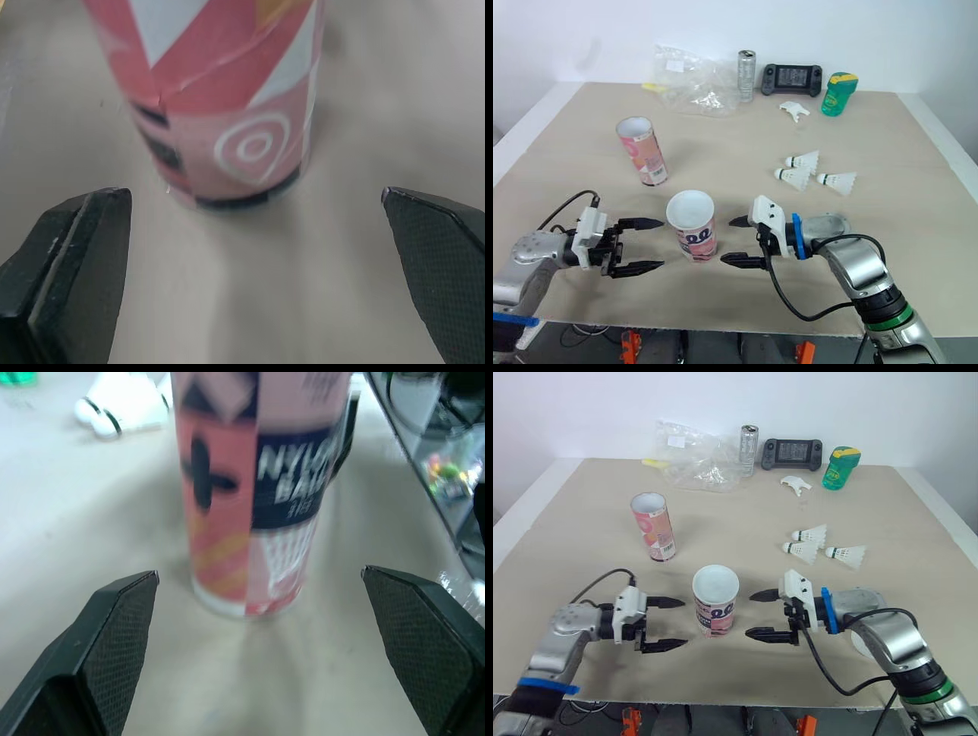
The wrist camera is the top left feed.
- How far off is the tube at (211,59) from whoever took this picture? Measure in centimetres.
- 8.3 centimetres
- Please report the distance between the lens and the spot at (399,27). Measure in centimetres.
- 19.9 centimetres
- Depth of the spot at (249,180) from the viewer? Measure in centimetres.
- 12.6 centimetres
